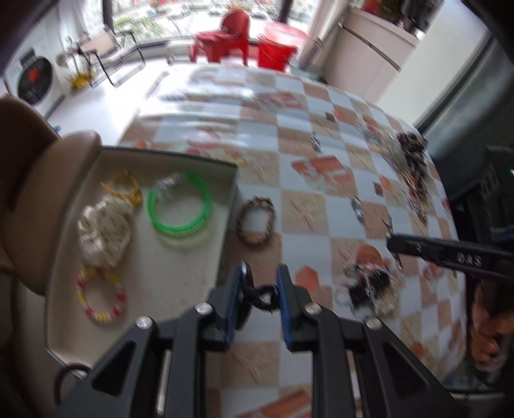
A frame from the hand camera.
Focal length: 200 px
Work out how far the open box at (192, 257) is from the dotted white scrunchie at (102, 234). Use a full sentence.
The real-world distance between the open box at (192, 257) and the dotted white scrunchie at (102, 234) is approximately 0.107 m.
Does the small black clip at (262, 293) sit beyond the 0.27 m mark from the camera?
No
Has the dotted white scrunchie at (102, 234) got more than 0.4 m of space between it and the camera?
No
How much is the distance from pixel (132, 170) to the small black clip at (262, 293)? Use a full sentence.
A string stretched from pixel (132, 170) to the small black clip at (262, 293) would measure 0.236 m.
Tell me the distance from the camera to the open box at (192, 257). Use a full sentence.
The z-distance from the camera to the open box at (192, 257) is 0.207 m.
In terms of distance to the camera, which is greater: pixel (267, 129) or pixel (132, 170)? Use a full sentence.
Of the pair pixel (267, 129) and pixel (132, 170), the one farther out is pixel (267, 129).
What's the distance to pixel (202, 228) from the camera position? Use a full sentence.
From where the picture was taken, pixel (202, 228) is about 0.222 m away.
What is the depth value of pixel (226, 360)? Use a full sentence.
The image puts pixel (226, 360) at a depth of 0.173 m.
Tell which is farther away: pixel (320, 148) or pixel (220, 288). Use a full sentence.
Of pixel (320, 148) and pixel (220, 288), the more distant from the viewpoint is pixel (320, 148).
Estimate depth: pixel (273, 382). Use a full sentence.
The range from the camera to pixel (273, 382) is 0.169 m.
